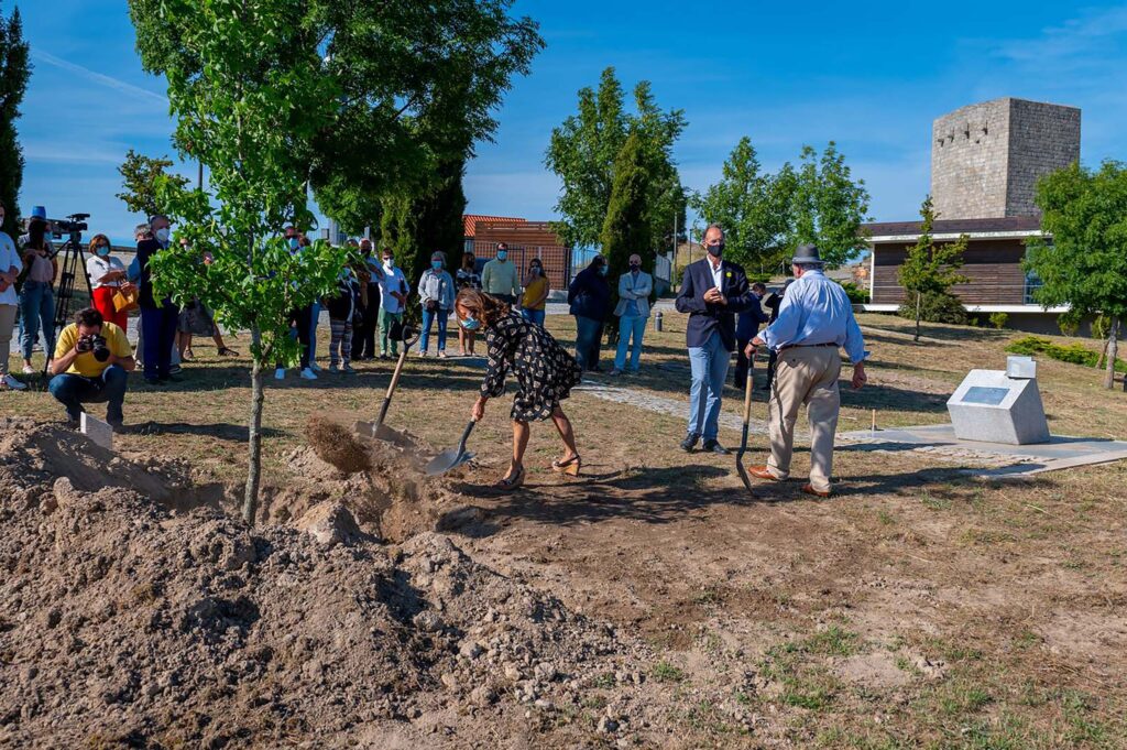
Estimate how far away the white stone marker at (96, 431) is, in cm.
667.6
